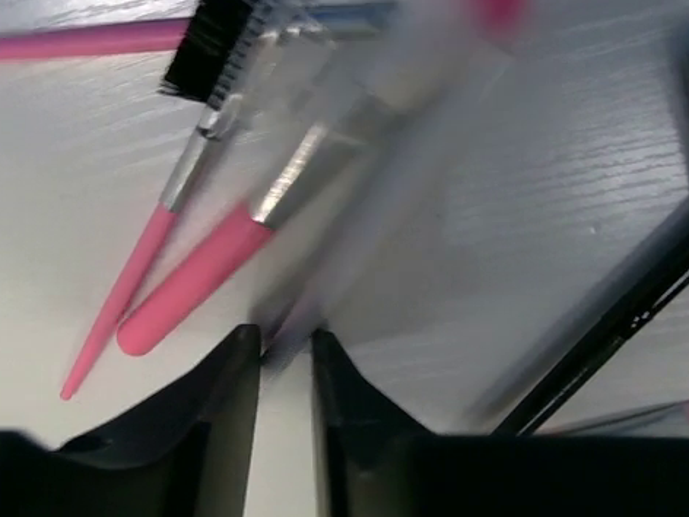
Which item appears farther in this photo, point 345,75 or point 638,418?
point 638,418

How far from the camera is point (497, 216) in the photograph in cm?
12.8

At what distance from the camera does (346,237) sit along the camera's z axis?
0.133m

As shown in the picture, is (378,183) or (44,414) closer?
(378,183)

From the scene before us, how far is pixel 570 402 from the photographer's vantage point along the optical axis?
6.07 inches

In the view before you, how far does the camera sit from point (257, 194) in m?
0.128

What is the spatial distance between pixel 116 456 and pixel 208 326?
8.6 centimetres

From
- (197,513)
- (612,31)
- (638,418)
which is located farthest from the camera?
(638,418)

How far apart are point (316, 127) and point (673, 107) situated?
0.224 ft

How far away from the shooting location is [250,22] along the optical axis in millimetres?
104

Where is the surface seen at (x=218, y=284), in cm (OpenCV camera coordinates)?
(-3.1, 0.6, 13.9)

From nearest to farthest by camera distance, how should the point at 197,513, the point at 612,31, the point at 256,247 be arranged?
the point at 197,513 < the point at 612,31 < the point at 256,247

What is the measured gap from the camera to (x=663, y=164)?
11.9cm

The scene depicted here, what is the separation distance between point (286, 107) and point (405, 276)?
0.158 ft

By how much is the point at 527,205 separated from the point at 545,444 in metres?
0.099

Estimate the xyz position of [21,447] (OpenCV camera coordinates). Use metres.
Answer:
(-0.021, 0.012, 0.035)

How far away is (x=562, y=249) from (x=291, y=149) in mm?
64

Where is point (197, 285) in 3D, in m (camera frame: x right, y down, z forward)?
(-0.036, 0.007, 0.139)

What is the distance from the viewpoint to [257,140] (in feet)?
0.399

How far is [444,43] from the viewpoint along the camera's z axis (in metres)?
0.109

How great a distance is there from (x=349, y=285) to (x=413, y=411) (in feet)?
0.149

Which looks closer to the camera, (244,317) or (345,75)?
(345,75)

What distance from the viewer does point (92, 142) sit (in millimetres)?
125
